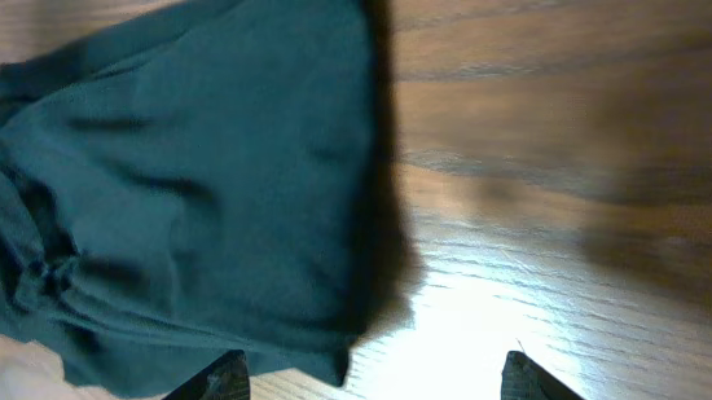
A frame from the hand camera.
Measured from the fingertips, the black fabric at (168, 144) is 156 millimeters away.
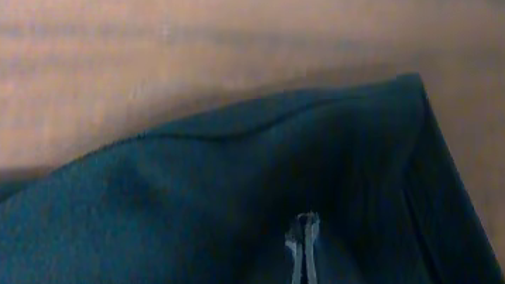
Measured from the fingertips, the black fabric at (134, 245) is 37 millimeters away.
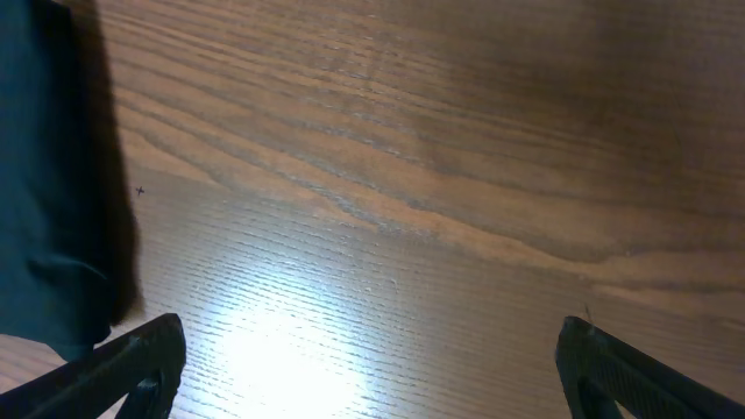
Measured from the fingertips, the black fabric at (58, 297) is 253 millimeters away.
